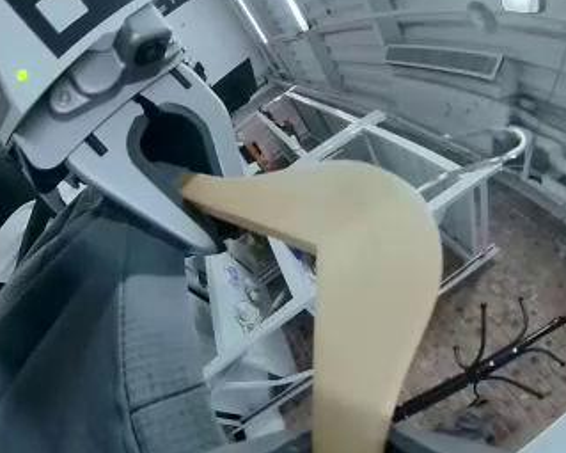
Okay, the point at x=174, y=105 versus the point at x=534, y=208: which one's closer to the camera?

point at x=174, y=105

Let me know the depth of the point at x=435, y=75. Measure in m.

1.78

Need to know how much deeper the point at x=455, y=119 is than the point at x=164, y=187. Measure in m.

1.63

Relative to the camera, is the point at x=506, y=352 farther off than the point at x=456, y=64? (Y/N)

N.

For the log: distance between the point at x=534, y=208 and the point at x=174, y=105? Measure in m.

2.00

